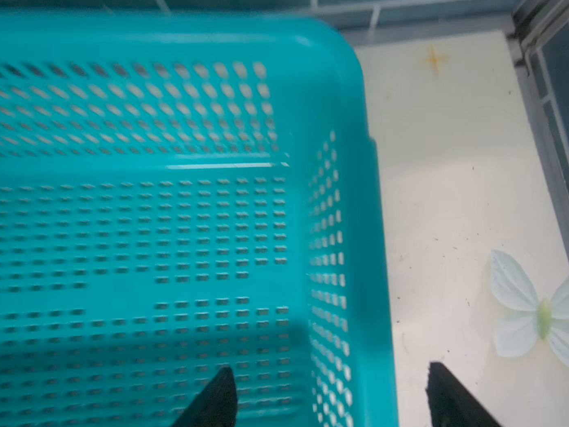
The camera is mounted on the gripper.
Distance of the point at [512, 70] from the lens?
24.7 centimeters
Camera-to-point at [22, 62] range?
16.9 centimeters
Estimate the distance between the camera and the point at [402, 248].
22.6 centimeters
How far into the scene is the point at [60, 213], counting from the camera?
24.5 centimeters
Please report the distance between the lens and the point at [104, 297].
23.1 centimeters
The point at [264, 367] or the point at [535, 12]: which one is nearer the camera?
the point at [264, 367]
